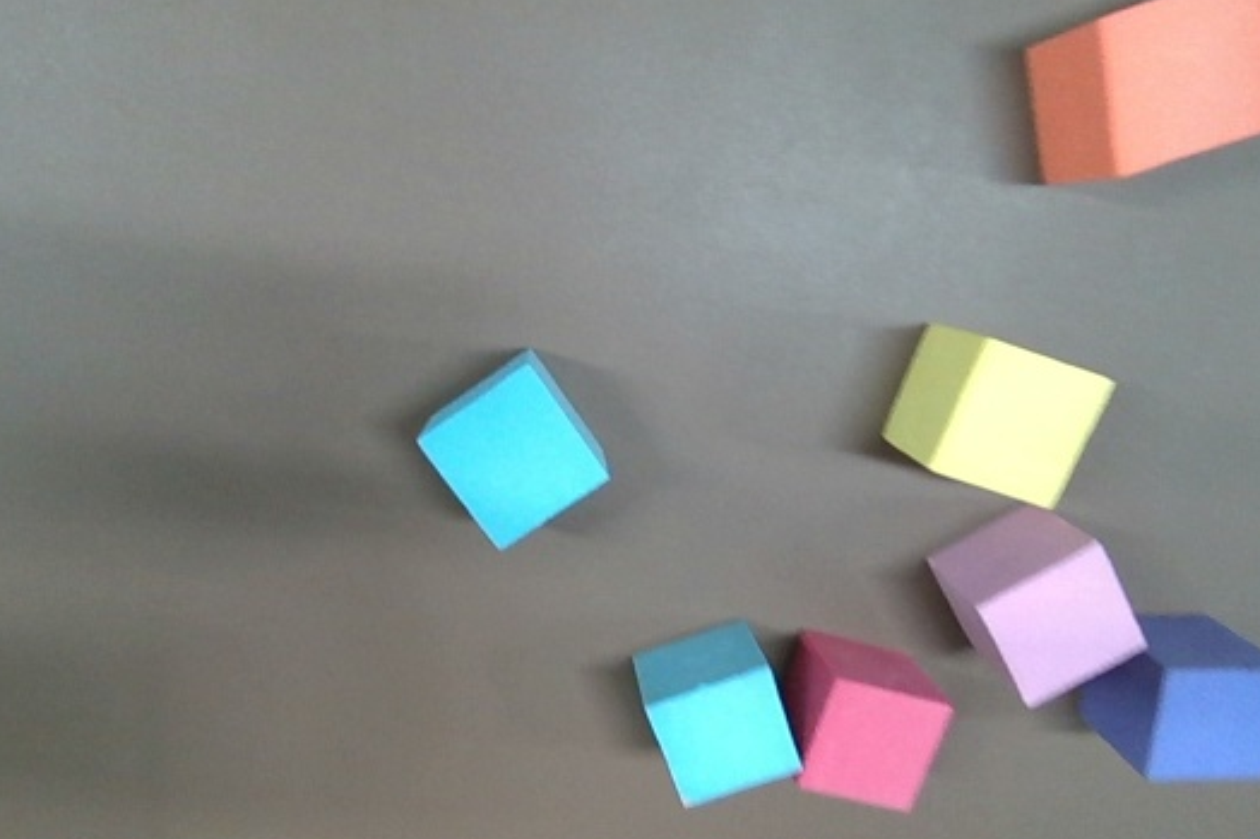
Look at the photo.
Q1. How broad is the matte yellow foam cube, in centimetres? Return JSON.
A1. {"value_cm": 6.0}

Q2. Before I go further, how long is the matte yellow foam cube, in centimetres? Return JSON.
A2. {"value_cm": 8.4}

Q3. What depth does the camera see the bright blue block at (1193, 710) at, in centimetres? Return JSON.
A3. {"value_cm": 43.4}

